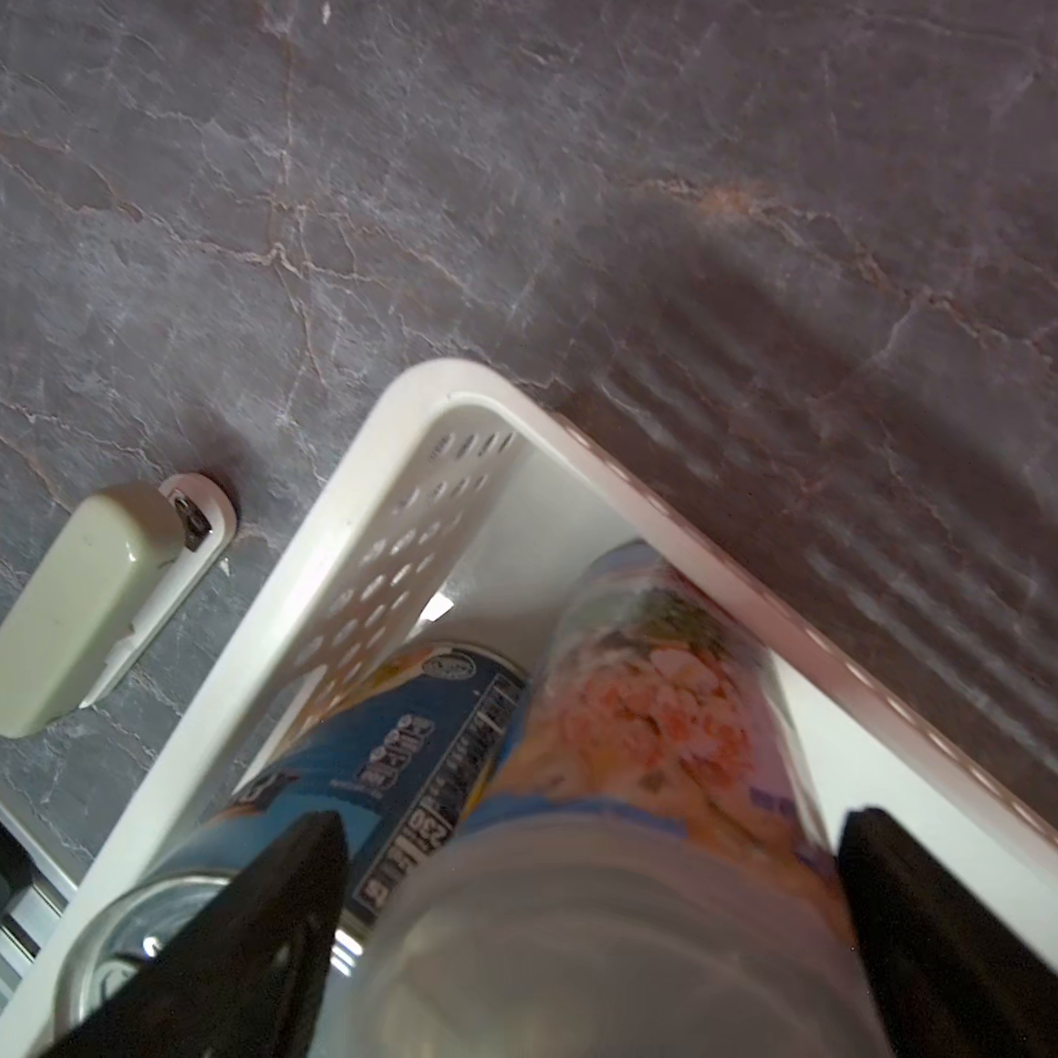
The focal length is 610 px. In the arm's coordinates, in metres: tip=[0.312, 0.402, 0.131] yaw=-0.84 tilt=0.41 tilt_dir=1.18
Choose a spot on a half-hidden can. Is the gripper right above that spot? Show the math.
Half-hidden can: at (388, 755)
Spot straight below the gripper: (646, 628)
Error right in the picture ≈ -0.057 m
Error up in the picture ≈ -0.014 m
Picture right, in the arm's axes = (cos(yaw), sin(yaw)) = (cos(-0.84), sin(-0.84)) = (0.667, -0.745)
Picture up, in the arm's axes = (-sin(yaw), cos(yaw)) = (0.745, 0.667)
Move = error right * picture right + error up * picture up = -0.057 * (0.667, -0.745) + (-0.014) * (0.745, 0.667) = (-0.048, 0.033) m
Goal = tip + move = (0.312, 0.402) + (-0.048, 0.033) = (0.264, 0.435) m
Distance to move = sqrt((-0.048)^2 + 0.033^2) = 0.058 m
Lined up (within 0.02 m)? 0.058 >= 0.02, so no
